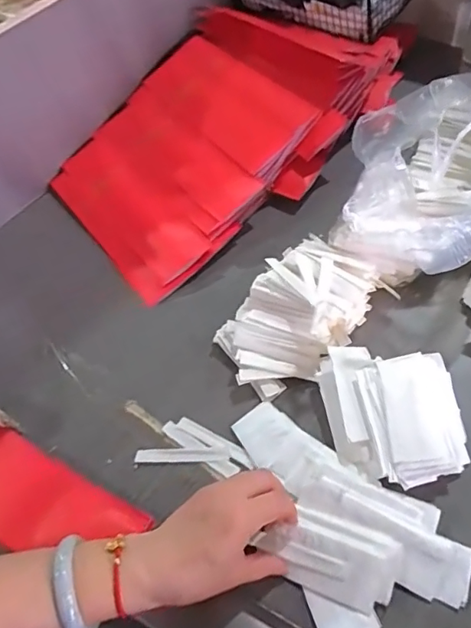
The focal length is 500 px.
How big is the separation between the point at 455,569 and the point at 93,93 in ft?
2.417

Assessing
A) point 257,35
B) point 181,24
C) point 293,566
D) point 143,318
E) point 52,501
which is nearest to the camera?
point 293,566

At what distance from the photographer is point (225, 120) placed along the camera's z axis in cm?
65.5

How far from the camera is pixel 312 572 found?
16.54 inches

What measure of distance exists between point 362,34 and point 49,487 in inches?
27.76

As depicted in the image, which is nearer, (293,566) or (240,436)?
(293,566)

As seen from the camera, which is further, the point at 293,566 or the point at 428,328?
the point at 428,328

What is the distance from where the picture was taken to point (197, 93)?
70.2cm

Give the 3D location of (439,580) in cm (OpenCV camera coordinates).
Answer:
(16.8, 21.7, 39.5)

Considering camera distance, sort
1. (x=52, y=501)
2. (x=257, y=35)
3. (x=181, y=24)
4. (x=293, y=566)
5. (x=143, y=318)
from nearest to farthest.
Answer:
(x=293, y=566) → (x=52, y=501) → (x=143, y=318) → (x=257, y=35) → (x=181, y=24)

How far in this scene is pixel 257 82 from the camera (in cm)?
65.3

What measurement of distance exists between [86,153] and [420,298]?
51.9cm

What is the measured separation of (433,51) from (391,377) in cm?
61.7

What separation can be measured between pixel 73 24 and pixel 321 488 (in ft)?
2.112

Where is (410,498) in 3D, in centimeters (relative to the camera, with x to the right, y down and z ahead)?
(15.6, 16.1, 42.6)

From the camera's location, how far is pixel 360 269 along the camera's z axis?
51.9 centimetres

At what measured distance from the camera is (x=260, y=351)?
1.717ft

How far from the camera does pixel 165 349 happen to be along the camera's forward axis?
1.896 feet

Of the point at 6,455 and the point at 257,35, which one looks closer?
the point at 6,455

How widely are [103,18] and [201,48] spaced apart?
0.138m

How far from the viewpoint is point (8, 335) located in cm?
63.3

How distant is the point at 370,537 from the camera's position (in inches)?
16.23

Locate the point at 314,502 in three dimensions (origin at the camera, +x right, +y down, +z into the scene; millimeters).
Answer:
(74, 166, 443)
